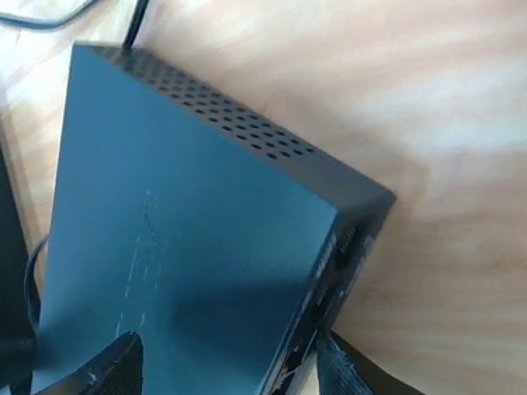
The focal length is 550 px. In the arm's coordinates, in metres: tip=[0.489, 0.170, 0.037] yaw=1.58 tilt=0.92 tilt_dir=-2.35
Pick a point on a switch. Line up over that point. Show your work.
Switch: pixel (184, 273)
Where the gripper would land: (230, 344)
Error right in the picture ~ -0.008 m
Error up in the picture ~ 0.020 m
Picture right, in the arm's axes = (cos(yaw), sin(yaw)) = (cos(1.58), sin(1.58)) = (-0.009, 1.000)
Picture up, in the arm's axes = (-sin(yaw), cos(yaw)) = (-1.000, -0.009)
Move = error right * picture right + error up * picture up = -0.008 * (-0.009, 1.000) + 0.020 * (-1.000, -0.009) = (-0.020, -0.008) m
New position = tip + move = (0.489, 0.170) + (-0.020, -0.008) = (0.469, 0.162) m
Length of the move = sqrt((-0.020)**2 + (-0.008)**2) = 0.022 m
Already lined up (within 0.02 m)? 0.022 >= 0.02, so no
